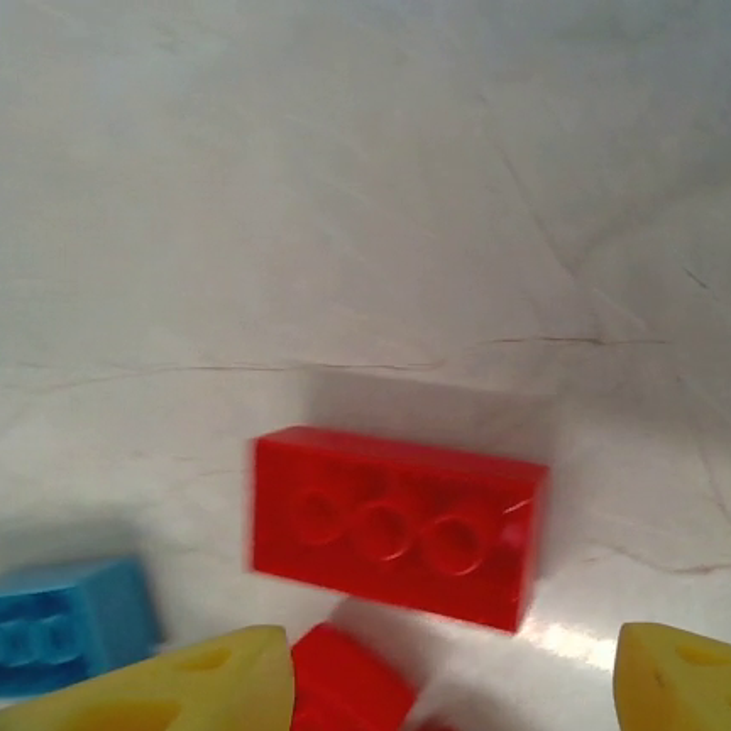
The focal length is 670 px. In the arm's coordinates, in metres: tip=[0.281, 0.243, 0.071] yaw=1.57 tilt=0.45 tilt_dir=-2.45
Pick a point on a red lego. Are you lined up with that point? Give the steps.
Red lego: at (408, 525)
Going straight down, the gripper lands at: (512, 560)
Offset right in the image ≈ -0.023 m
Offset up in the image ≈ 0.005 m
Image right, in the arm's axes = (cos(yaw), sin(yaw)) = (cos(1.57), sin(1.57)) = (0.001, 1.000)
Image up, in the arm's axes = (-sin(yaw), cos(yaw)) = (-1.000, 0.001)
Move = offset right * image right + offset up * image up = -0.023 * (0.001, 1.000) + 0.005 * (-1.000, 0.001) = (-0.005, -0.023) m
Target = tip + move = (0.281, 0.243) + (-0.005, -0.023) = (0.276, 0.220) m
Distance to move = sqrt((-0.005)^2 + (-0.023)^2) = 0.024 m
Lined up (within 0.02 m)? 0.024 >= 0.02, so no
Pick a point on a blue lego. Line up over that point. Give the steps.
Blue lego: at (26, 633)
Going straight down, the gripper lands at: (512, 560)
Offset right in the image ≈ -0.137 m
Offset up in the image ≈ -0.034 m
Image right, in the arm's axes = (cos(yaw), sin(yaw)) = (cos(1.57), sin(1.57)) = (0.001, 1.000)
Image up, in the arm's axes = (-sin(yaw), cos(yaw)) = (-1.000, 0.001)
Move = offset right * image right + offset up * image up = -0.137 * (0.001, 1.000) + (-0.034) * (-1.000, 0.001) = (0.034, -0.137) m
Target = tip + move = (0.281, 0.243) + (0.034, -0.137) = (0.315, 0.106) m
Distance to move = sqrt(0.034^2 + (-0.137)^2) = 0.141 m
Lined up before moving (within 0.02 m)? 0.141 >= 0.02, so no
